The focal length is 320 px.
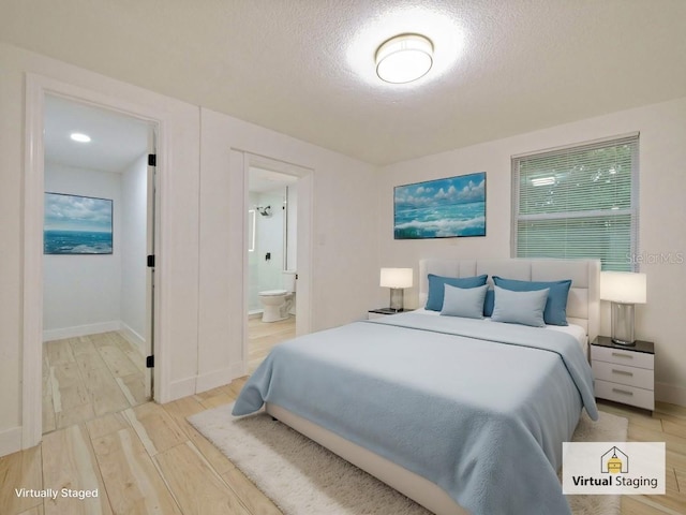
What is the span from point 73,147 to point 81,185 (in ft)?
3.25

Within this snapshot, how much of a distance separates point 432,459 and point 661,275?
2.68 m

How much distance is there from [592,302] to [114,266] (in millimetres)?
5981

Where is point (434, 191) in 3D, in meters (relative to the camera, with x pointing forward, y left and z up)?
(3.96, -1.14, 0.82)

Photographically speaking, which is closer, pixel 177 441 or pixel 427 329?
pixel 177 441

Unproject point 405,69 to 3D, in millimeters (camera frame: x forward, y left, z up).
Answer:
(1945, -382, 1146)

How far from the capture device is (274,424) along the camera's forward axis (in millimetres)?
2203

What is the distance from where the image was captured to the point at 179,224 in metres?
2.65

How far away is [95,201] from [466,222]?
512cm

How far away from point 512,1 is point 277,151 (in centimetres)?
231

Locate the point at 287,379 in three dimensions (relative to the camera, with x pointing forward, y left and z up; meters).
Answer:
(2.03, 0.35, -0.77)

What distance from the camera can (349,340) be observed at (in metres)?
2.22

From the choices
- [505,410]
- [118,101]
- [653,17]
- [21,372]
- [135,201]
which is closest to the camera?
[505,410]

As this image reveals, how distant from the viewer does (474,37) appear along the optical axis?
182cm

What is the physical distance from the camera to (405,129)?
3.19 m

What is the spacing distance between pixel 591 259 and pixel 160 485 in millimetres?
3705

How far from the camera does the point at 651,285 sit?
2672mm

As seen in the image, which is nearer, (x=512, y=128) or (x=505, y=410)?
(x=505, y=410)

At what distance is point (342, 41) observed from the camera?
1.87m

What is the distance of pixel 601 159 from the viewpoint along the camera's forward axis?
2.96 m

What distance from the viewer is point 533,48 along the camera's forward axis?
1.92 m

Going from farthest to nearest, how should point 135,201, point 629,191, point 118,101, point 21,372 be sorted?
1. point 135,201
2. point 629,191
3. point 118,101
4. point 21,372

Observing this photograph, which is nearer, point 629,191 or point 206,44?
point 206,44
